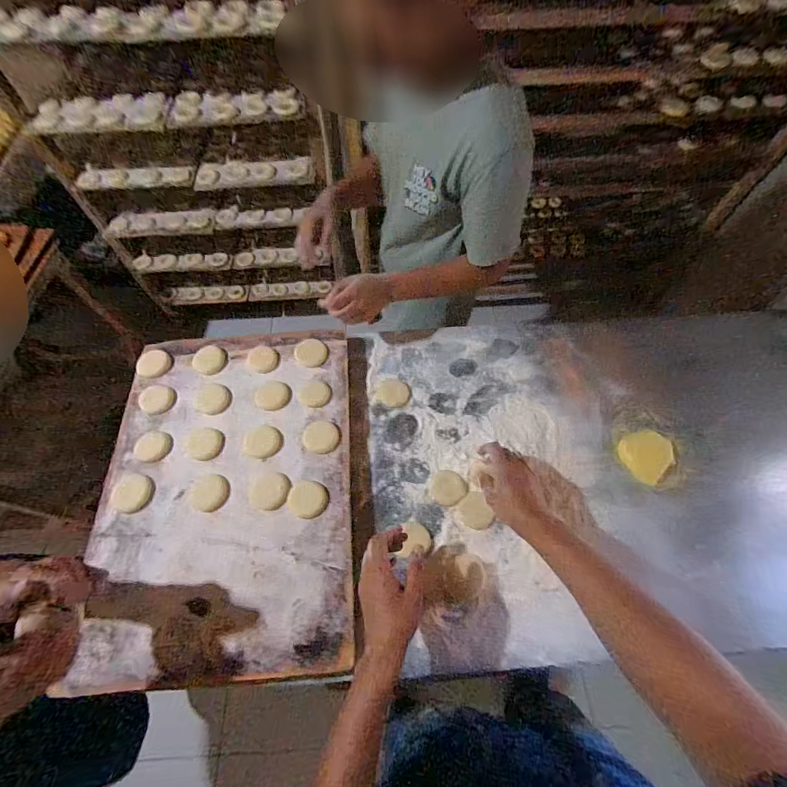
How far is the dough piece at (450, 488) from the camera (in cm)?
69.9
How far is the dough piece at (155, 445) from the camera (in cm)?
69.6
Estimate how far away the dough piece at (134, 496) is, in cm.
66.2
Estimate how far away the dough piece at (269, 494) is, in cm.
66.2
